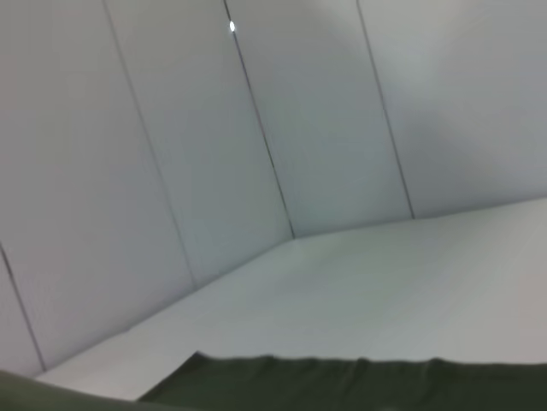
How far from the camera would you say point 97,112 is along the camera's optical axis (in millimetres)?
1117

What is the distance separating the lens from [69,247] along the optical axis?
101.6 centimetres

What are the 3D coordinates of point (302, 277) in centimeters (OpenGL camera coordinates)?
(4.9, -13.9, -103.2)

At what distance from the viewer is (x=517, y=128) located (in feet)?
3.47

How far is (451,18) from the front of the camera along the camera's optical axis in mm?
1084

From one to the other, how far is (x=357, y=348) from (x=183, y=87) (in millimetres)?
906

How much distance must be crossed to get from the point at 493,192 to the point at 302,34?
0.61 meters

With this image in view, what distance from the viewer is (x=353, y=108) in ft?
4.20

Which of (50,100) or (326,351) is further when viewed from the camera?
(50,100)

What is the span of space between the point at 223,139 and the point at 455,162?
1.943ft

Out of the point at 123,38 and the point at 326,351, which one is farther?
the point at 123,38

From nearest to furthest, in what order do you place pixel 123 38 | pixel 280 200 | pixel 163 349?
pixel 163 349, pixel 123 38, pixel 280 200

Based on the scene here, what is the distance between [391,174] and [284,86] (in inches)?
15.15

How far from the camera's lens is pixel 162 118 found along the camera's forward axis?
4.089ft

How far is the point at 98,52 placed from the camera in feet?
3.76

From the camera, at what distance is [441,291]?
713 mm

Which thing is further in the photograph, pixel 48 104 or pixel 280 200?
pixel 280 200

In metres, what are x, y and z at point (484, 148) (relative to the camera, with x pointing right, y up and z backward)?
(0.436, 0.126, -1.106)

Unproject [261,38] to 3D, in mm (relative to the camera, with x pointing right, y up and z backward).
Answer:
(-47, 462, -1417)

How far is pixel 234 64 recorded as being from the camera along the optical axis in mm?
1458

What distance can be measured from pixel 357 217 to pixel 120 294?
2.031 ft

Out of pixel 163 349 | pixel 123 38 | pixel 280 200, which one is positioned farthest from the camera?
pixel 280 200

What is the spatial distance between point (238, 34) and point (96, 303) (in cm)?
84.0
